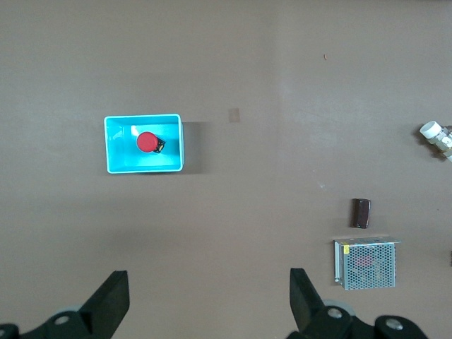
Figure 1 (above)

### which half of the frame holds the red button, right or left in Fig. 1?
left

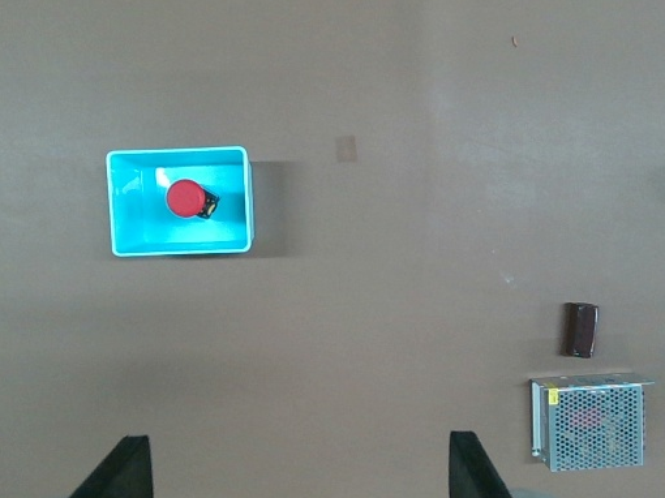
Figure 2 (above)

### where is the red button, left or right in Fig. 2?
left

